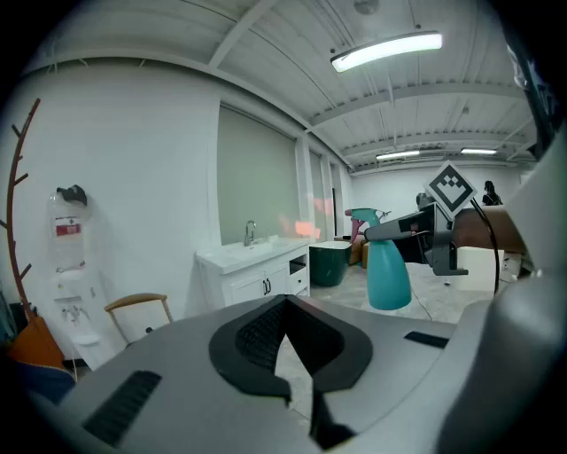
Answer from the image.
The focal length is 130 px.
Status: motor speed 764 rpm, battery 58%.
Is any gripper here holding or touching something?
Yes, the gripper on the right appears to be holding a teal spray bottle by its neck.
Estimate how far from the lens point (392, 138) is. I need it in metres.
Around 2.62 m
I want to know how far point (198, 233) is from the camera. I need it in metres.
Around 1.02 m
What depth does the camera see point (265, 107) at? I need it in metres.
Around 1.54 m
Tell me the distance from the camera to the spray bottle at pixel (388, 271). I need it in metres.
Around 0.19 m
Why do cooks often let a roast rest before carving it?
Resting helps the meat keep more of its juices when it is cut.
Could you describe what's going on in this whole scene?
This is a wide fisheye view of a bright, white-walled room with a metal ceiling and long strip lights. A white sink cabinet stands against the wall, with a wooden chair and a coat stand to the left. On the right, a robotic gripper with a black-and-white square marker is at a teal spray bottle.
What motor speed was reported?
The reported motor speed is 764 rpm.
